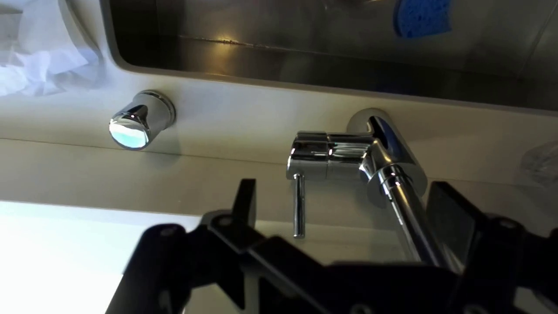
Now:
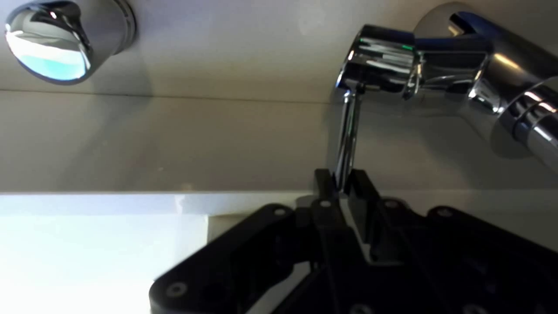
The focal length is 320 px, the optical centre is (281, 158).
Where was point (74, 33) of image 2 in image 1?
[141, 123]
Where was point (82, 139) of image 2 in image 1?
[136, 179]
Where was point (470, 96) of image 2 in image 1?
[359, 168]
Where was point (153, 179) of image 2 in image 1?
[174, 205]
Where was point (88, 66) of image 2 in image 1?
[147, 140]
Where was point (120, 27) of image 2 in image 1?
[166, 116]
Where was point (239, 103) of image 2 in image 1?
[235, 162]
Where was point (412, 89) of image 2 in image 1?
[327, 162]
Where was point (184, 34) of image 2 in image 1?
[203, 119]
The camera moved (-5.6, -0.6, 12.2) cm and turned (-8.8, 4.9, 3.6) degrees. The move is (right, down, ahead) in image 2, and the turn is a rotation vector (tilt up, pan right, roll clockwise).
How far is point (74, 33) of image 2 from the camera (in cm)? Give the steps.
Same point in image 1: (141, 123)
Lens distortion: small
Without the rotation = (141, 123) rotated by (8.8, -4.9, -3.6) degrees = (99, 80)
Disparity in y = 80 - 33 = 47 px
Pixels from centre = 80 - 158 = -78 px
Depth = (focal length * move down - pixels from centre * move ahead) / disparity = (320 * (-0.6) - (-78) * 12.2) / 47 = (-192 - (-951.6)) / 47 = 759.6 / 47 = 16.2 cm
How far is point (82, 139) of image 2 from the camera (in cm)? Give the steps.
Same point in image 1: (136, 179)
Lens distortion: small
Without the rotation = (136, 179) rotated by (8.8, -4.9, -3.6) degrees = (102, 140)
Disparity in x = 102 - 82 = 20 px
Pixels from centre = 102 - 281 = -179 px
Depth = (focal length * move right - pixels from centre * move ahead) / disparity = (320 * (-5.6) - (-179) * 12.2) / 20 = (-1792 - (-2183.8)) / 20 = 391.8 / 20 = 19.6 cm
